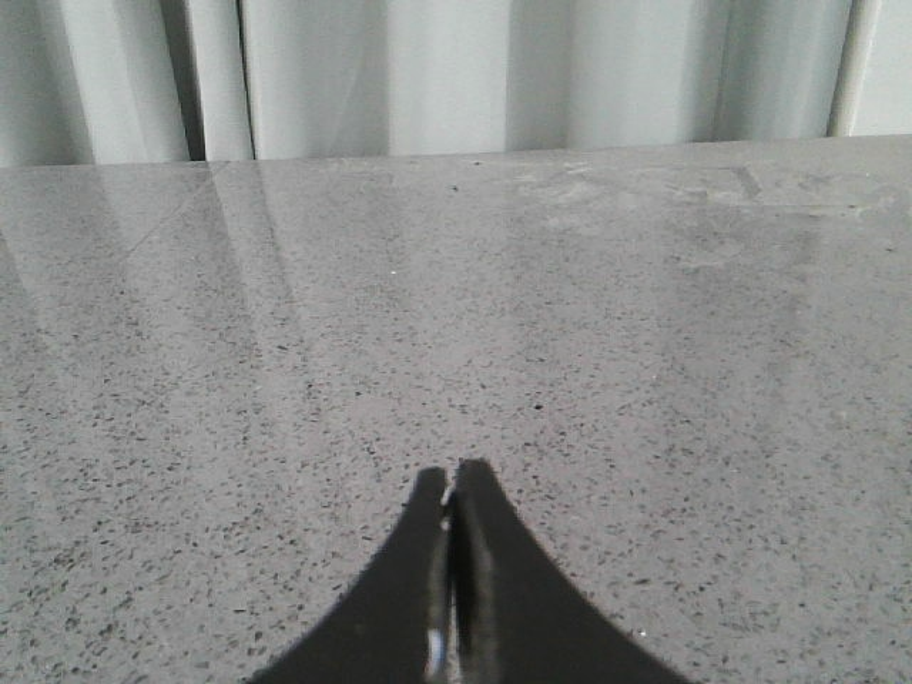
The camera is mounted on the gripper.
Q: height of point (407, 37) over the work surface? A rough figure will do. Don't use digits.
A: One hundred millimetres.
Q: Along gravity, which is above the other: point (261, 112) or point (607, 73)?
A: Point (607, 73).
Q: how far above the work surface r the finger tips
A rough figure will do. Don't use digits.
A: Seventy-six millimetres.
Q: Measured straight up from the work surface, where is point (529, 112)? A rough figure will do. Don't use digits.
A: Thirty-three millimetres.
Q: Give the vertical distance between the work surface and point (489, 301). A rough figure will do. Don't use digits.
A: Zero millimetres.
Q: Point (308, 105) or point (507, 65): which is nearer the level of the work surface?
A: Point (308, 105).
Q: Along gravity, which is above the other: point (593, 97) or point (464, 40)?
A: Point (464, 40).
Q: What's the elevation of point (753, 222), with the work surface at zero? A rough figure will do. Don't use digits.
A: Zero millimetres.
